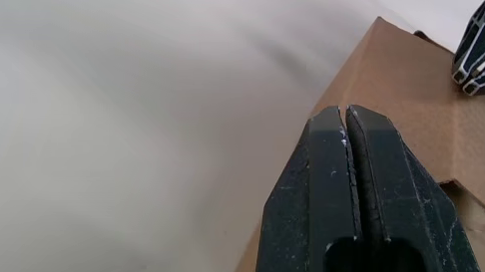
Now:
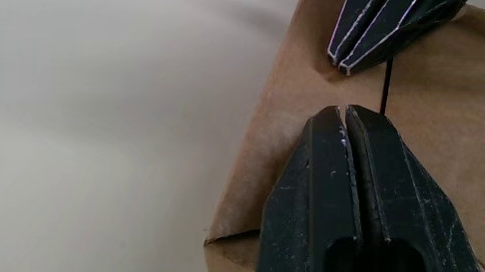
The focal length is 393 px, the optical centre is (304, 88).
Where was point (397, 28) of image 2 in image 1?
moved
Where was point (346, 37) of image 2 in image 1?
moved
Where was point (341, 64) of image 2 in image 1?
moved
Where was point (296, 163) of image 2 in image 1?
on the gripper
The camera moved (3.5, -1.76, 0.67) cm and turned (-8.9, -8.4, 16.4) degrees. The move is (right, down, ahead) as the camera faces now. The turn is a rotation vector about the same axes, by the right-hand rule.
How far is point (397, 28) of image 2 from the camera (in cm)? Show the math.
In image 1: it moved, so can't triangulate
Estimated depth ≈ 10.2 cm
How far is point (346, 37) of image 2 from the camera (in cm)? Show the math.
In image 1: it moved, so can't triangulate
Estimated depth ≈ 11.0 cm
